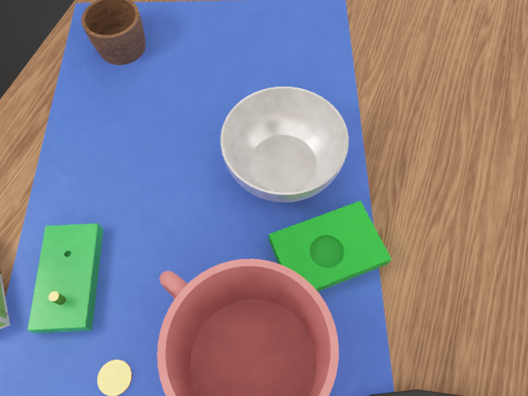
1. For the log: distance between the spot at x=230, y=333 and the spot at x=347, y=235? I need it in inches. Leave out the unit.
4.6
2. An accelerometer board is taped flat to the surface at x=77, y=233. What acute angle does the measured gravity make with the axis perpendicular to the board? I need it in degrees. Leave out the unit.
0
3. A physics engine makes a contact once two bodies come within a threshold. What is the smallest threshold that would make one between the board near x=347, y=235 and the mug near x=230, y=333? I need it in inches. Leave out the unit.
0.2
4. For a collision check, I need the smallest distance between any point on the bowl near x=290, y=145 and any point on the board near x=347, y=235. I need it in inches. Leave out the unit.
0.6
